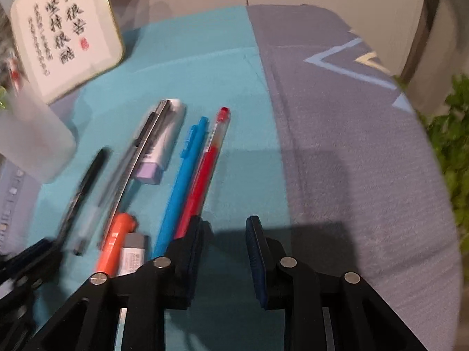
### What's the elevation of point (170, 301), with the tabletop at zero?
5.3 cm.

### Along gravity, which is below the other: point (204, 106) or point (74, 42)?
Point (204, 106).

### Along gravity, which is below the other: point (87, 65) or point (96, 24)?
Point (87, 65).

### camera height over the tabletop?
12.7 cm.

